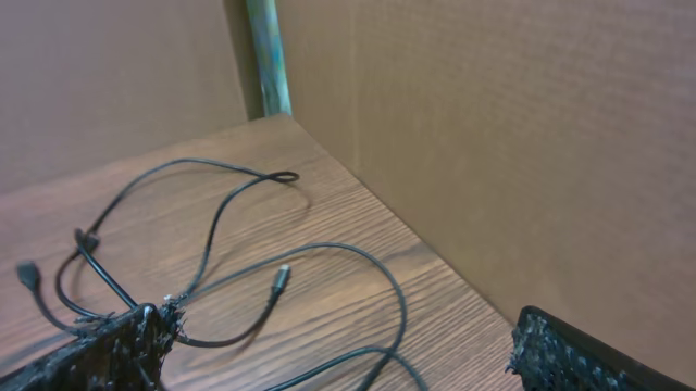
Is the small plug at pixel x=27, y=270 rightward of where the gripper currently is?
No.
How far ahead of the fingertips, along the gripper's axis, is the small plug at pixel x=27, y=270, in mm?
227mm.
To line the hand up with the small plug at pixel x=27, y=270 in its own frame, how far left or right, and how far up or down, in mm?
Left 337mm and down 156mm.
